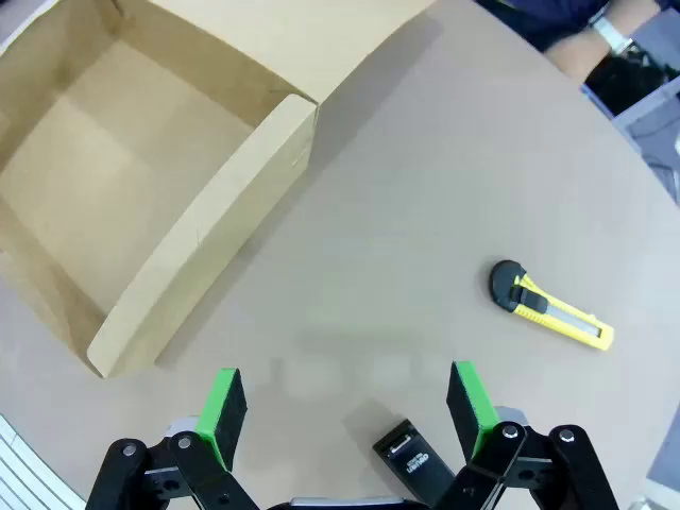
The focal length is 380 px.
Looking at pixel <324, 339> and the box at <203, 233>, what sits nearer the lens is the box at <203, 233>.
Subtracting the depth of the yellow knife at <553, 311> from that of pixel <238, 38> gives -8.9 centimeters.
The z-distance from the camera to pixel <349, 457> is 25.0 centimeters.
